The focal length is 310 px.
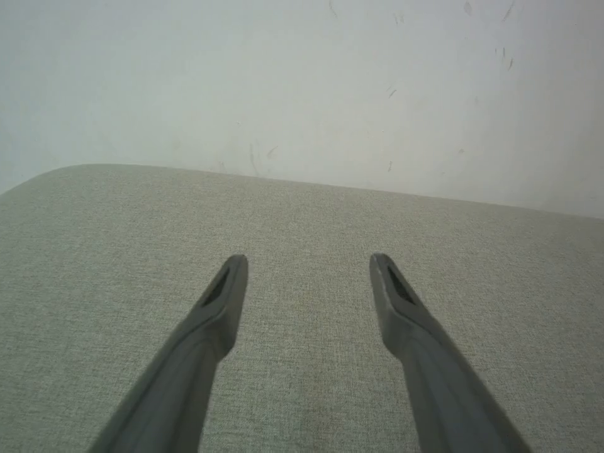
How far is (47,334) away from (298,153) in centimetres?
46.2

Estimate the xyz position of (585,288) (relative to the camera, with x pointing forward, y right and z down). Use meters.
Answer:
(0.270, 0.266, 0.059)

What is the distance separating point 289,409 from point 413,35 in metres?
0.52

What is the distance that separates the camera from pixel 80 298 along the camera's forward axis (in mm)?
241

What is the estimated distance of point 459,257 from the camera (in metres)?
0.30

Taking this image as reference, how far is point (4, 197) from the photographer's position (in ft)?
1.24

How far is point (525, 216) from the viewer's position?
0.38 meters

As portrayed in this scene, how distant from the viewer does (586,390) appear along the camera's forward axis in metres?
0.20

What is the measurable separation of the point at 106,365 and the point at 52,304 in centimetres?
7.7

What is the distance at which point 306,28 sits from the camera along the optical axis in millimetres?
469

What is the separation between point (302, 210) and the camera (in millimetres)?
377

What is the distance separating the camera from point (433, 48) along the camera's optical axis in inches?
18.42

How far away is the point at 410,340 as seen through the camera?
7.1 centimetres

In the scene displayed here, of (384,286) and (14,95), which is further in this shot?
(14,95)

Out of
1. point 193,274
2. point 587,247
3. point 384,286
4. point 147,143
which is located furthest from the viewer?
point 147,143

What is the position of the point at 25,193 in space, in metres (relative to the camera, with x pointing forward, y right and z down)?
(0.386, -0.340, -0.041)

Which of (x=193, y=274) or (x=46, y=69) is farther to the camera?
(x=46, y=69)

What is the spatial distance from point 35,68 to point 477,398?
759 mm

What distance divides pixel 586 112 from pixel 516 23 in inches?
8.51

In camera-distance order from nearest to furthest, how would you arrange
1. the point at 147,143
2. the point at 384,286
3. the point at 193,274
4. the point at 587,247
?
the point at 384,286
the point at 193,274
the point at 587,247
the point at 147,143

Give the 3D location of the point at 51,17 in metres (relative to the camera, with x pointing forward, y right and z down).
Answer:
(0.489, -0.405, -0.338)

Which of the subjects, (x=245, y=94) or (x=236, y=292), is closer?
(x=236, y=292)

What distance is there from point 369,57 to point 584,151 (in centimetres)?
44.8
